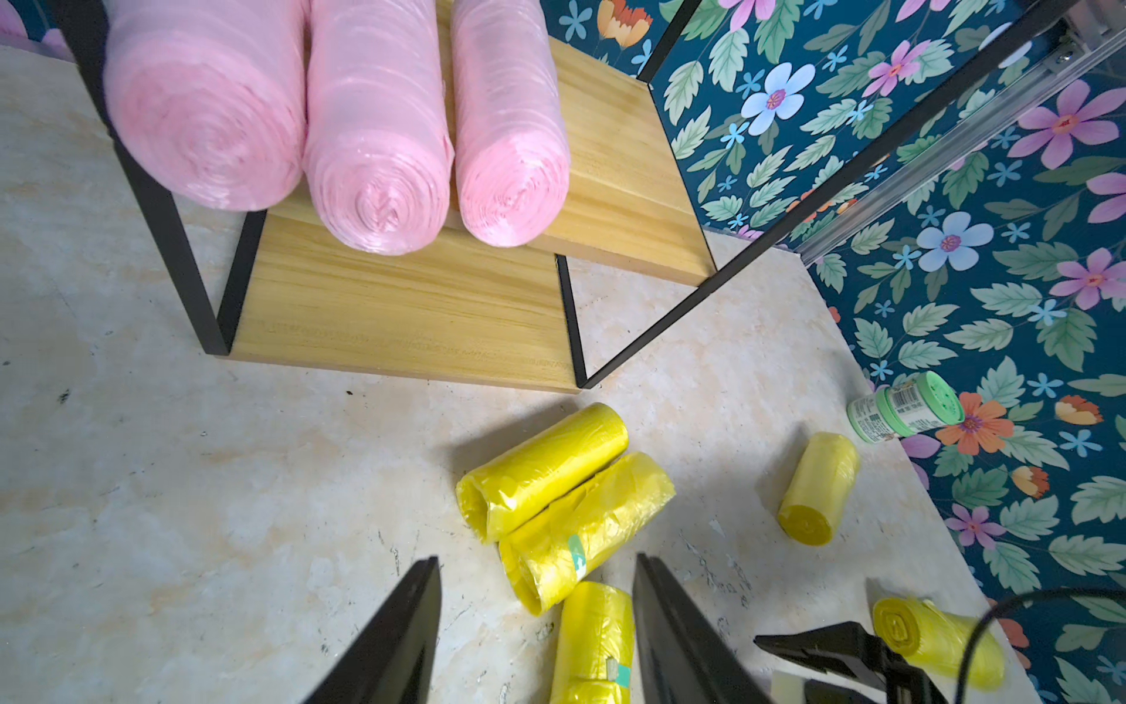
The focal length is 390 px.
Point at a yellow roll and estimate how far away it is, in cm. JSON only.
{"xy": [514, 485], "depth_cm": 26.9}
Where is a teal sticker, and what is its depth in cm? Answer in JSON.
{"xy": [572, 541], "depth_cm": 26.8}
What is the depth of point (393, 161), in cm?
12.0
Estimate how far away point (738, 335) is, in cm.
56.7
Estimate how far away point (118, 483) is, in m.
0.222
